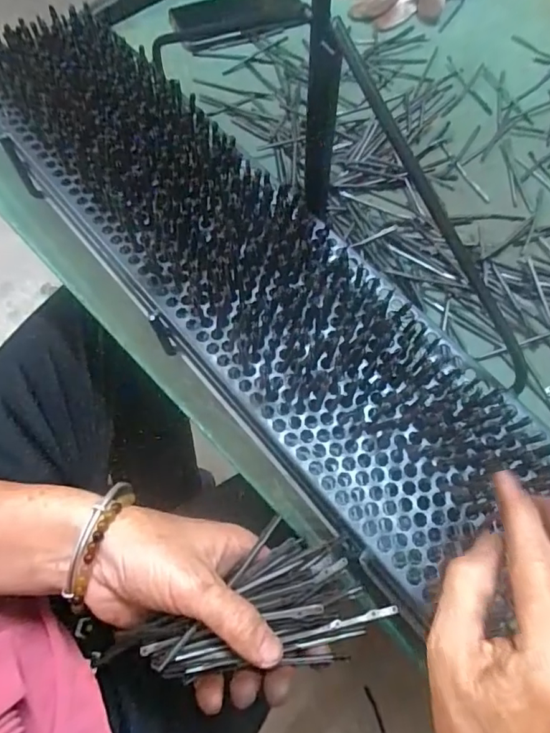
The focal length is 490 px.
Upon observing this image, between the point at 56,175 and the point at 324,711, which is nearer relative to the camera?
the point at 56,175

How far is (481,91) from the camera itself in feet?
1.816

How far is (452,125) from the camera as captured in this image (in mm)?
532

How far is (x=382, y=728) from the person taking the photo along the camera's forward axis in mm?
852

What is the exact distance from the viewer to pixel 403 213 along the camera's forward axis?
0.481 m

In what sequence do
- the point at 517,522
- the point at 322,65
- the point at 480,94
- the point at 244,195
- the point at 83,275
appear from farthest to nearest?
the point at 480,94, the point at 83,275, the point at 244,195, the point at 322,65, the point at 517,522

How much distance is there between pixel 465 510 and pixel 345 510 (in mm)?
73

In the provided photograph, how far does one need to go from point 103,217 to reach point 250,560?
27.1cm

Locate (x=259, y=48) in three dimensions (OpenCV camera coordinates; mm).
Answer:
(-18, -395, 578)

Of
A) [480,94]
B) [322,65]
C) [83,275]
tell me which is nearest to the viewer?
[322,65]

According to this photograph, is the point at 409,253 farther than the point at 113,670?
Yes

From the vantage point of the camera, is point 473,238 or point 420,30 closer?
point 473,238

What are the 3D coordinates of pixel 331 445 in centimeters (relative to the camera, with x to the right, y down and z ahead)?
(3.7, 4.9, 31.2)

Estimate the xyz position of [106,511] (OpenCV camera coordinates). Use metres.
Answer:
(-0.090, 0.077, 0.276)

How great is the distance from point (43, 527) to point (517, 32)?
29.92 inches

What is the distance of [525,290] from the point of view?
0.449 meters

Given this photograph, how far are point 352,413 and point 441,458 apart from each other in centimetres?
6.2

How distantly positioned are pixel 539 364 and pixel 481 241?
0.133 metres

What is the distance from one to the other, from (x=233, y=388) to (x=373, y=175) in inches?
12.10

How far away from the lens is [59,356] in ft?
1.677

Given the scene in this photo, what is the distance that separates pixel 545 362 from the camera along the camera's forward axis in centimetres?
42.2

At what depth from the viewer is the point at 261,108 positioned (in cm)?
54.0

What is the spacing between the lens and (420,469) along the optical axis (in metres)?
0.305
